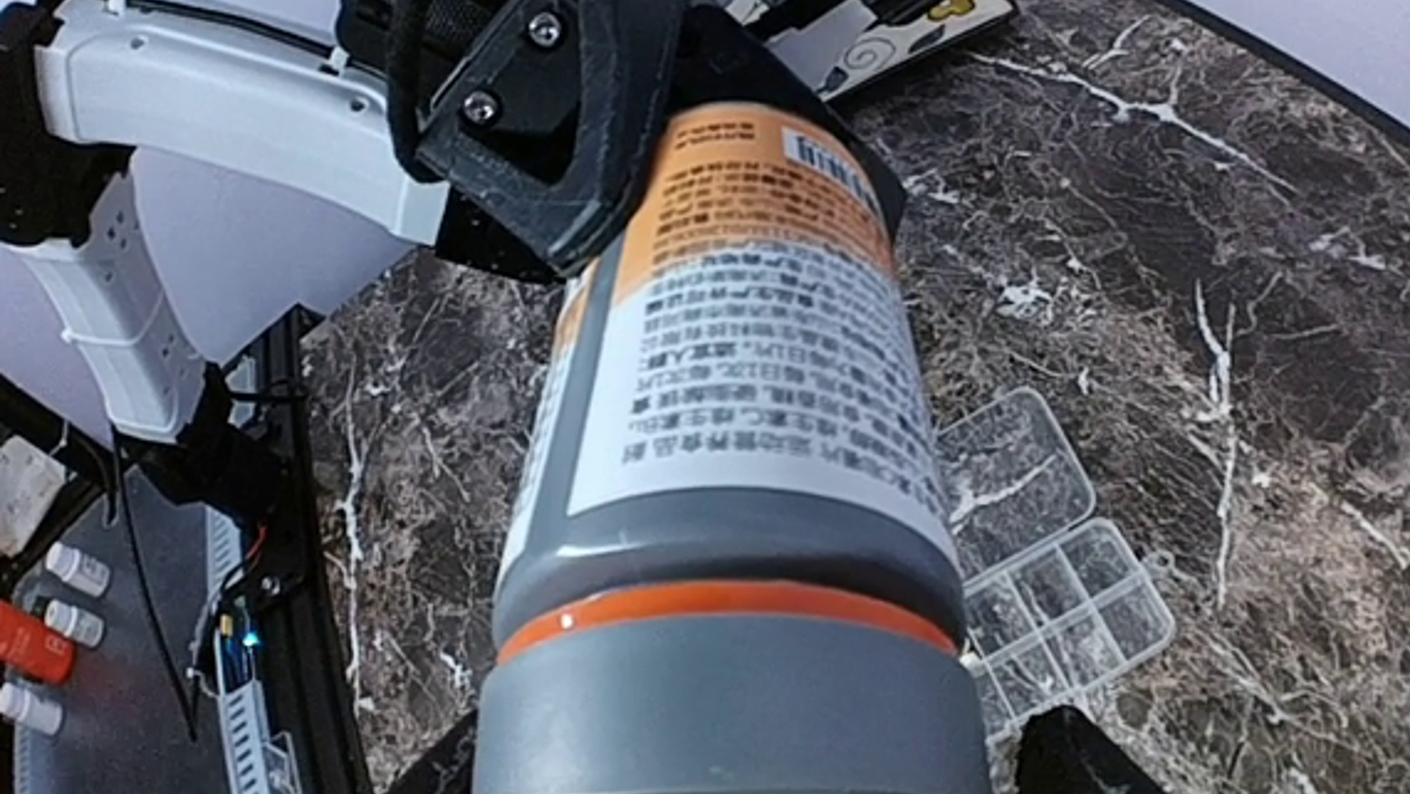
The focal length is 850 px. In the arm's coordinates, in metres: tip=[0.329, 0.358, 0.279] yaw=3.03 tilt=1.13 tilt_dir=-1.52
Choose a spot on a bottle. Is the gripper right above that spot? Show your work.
Bottle: at (728, 708)
Going straight down, the gripper lands at: (770, 755)
Error right in the picture ≈ 0.011 m (as if seen from straight overhead; perspective puts the point's pixel left of the landing spot)
Error up in the picture ≈ -0.003 m
Picture right, in the arm's axes = (cos(yaw), sin(yaw)) = (cos(3.03), sin(3.03)) = (-0.994, 0.111)
Picture up, in the arm's axes = (-sin(yaw), cos(yaw)) = (-0.111, -0.994)
Move = error right × picture right + error up × picture up = 0.011 × (-0.994, 0.111) + (-0.003) × (-0.111, -0.994) = (-0.011, 0.004) m
New position = tip + move = (0.329, 0.358) + (-0.011, 0.004) = (0.318, 0.362) m
Distance to move = √((-0.011)² + 0.004²) = 0.012 m
Lined up (within 0.02 m)? 0.012 < 0.02, so yes
